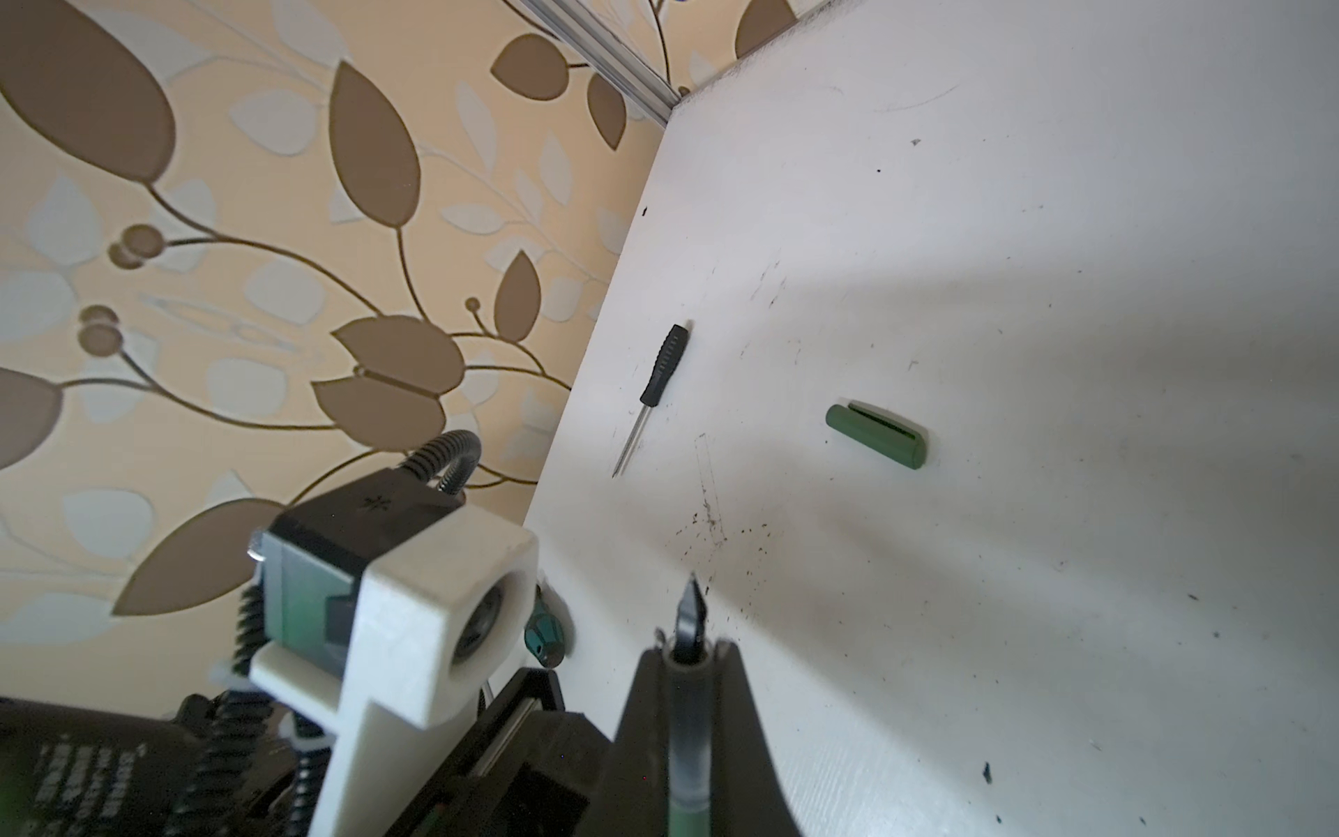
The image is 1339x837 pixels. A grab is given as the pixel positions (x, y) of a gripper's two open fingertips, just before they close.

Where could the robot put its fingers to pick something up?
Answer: [[861, 467], [896, 399]]

